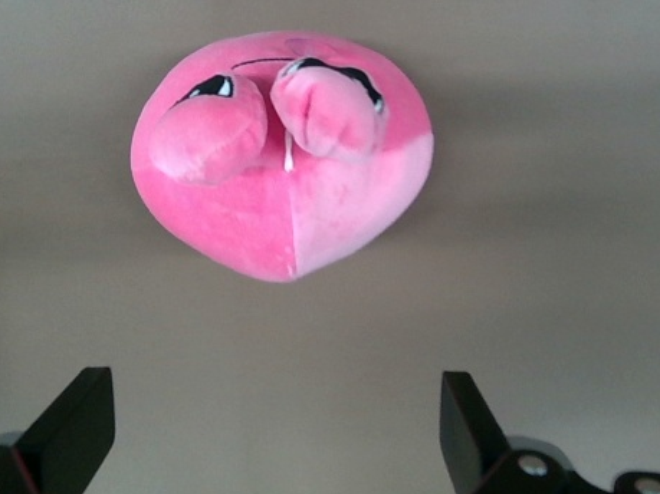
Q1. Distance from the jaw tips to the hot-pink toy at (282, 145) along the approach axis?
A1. 0.112m.

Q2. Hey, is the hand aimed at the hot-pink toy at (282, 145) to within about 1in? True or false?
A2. False.

